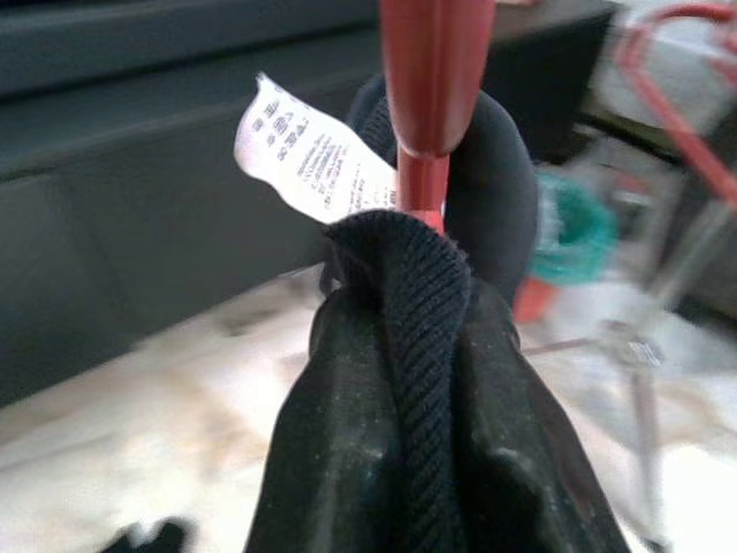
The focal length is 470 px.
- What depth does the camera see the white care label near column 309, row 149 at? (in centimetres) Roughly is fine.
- 11 cm
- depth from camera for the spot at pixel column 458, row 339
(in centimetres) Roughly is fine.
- 7 cm
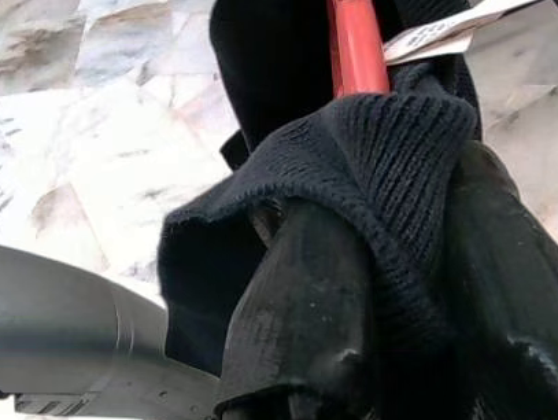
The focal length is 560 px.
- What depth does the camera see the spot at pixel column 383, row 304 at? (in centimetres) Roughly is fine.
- 6 cm
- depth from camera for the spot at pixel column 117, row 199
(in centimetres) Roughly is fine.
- 128 cm
